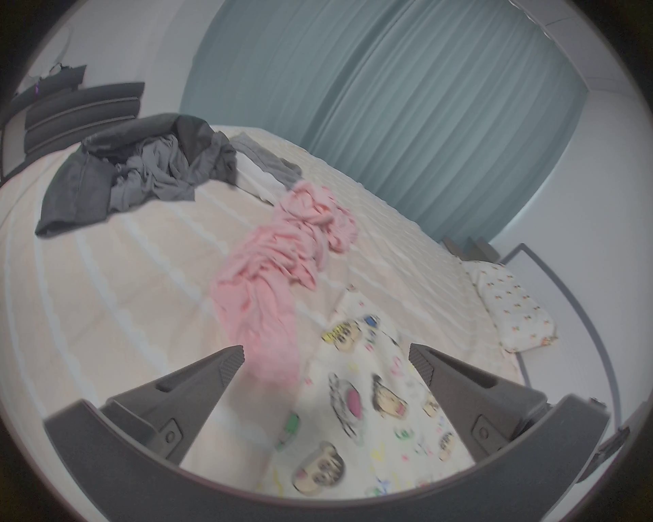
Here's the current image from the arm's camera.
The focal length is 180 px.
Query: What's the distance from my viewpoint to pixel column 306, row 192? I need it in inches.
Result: Roughly 11.1 in from the viewpoint.
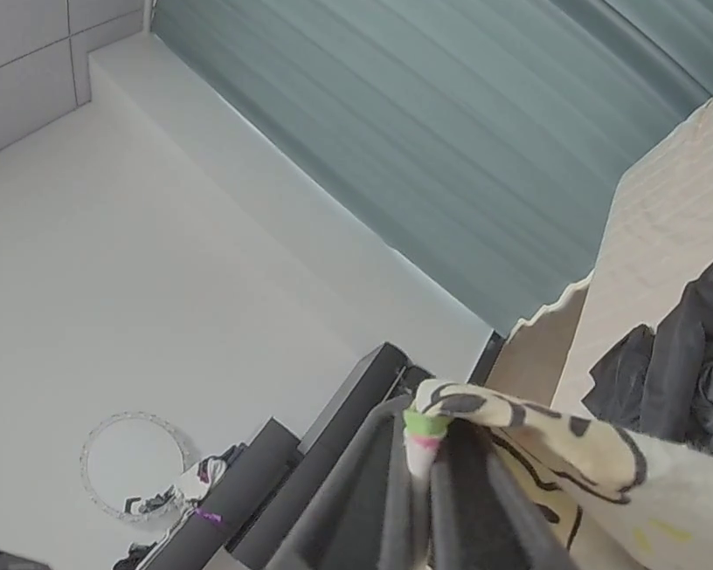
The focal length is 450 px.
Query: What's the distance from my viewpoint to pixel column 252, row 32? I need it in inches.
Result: Roughly 79.5 in from the viewpoint.
